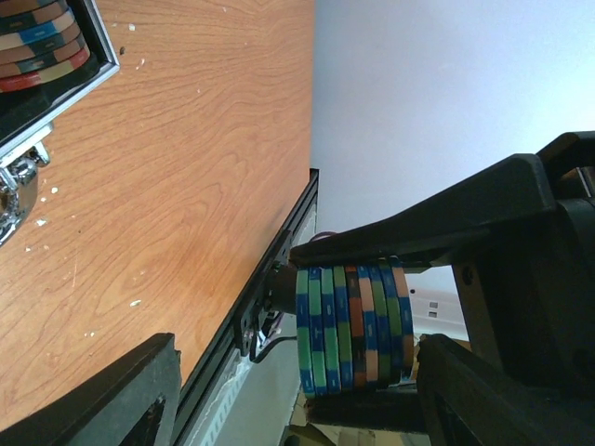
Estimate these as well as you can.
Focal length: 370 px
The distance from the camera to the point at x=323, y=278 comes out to 106 mm.
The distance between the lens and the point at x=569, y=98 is 560 mm.
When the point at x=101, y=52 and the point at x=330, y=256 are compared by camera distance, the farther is the point at x=101, y=52.
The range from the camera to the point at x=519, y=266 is 121 mm.
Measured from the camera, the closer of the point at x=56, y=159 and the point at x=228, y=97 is the point at x=56, y=159.
